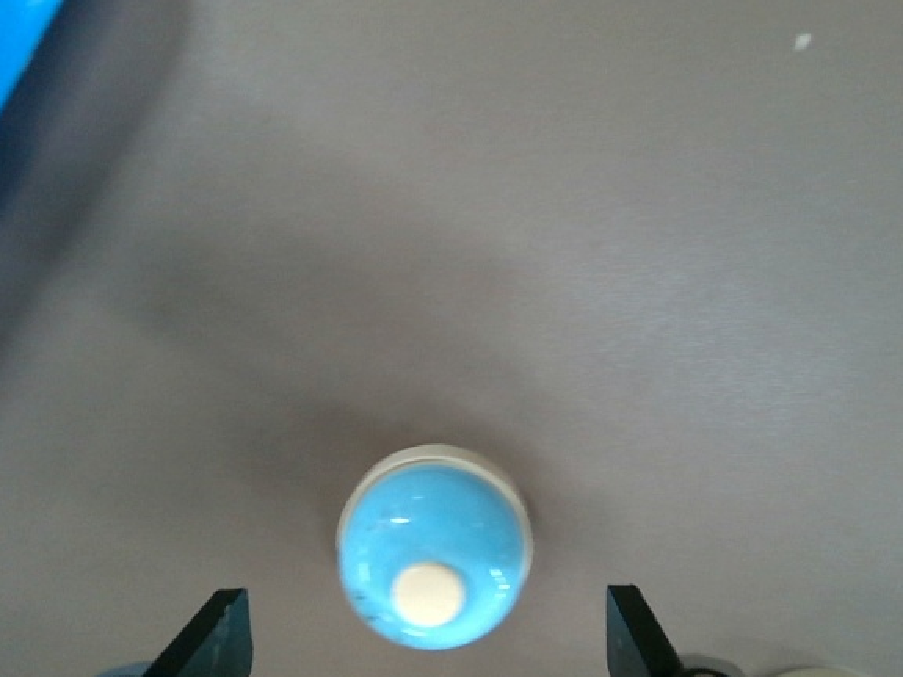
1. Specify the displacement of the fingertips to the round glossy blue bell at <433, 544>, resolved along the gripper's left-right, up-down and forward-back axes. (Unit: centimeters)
Right 0.1 cm, up 1.0 cm and forward 1.1 cm
